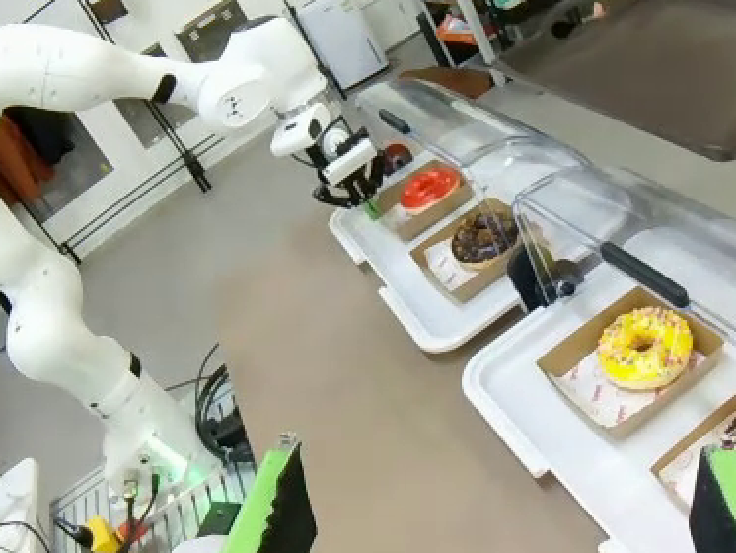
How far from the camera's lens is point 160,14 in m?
4.022

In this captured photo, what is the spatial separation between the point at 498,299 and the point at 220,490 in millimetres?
546

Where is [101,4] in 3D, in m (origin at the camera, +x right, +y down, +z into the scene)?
(-1.628, -1.585, 3.870)

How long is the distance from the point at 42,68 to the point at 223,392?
631 mm

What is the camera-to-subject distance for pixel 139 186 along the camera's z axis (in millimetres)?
4352

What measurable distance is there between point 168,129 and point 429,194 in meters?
3.393

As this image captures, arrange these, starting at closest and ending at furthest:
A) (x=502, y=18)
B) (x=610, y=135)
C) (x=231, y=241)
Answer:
1. (x=610, y=135)
2. (x=502, y=18)
3. (x=231, y=241)

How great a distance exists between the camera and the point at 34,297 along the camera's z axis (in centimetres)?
92.9

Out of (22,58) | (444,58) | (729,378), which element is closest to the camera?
(729,378)

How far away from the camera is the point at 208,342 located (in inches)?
111.84

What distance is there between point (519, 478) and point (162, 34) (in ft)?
13.290

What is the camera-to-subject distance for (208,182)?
4214mm

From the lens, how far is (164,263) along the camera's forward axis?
3663mm

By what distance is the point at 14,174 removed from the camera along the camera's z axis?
155.63 inches

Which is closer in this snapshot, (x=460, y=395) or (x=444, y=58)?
(x=460, y=395)

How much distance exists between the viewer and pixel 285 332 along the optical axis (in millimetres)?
1029

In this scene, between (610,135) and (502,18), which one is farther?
(502,18)

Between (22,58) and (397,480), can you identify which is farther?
(22,58)

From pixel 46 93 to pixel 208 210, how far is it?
3076 millimetres

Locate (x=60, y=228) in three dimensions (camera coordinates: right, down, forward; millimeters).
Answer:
(-1971, -296, 4280)

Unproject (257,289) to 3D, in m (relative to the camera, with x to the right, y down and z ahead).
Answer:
(-0.181, 0.021, 1.162)

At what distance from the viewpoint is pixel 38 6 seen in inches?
147.29

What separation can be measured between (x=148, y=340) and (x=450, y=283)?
2.505 metres
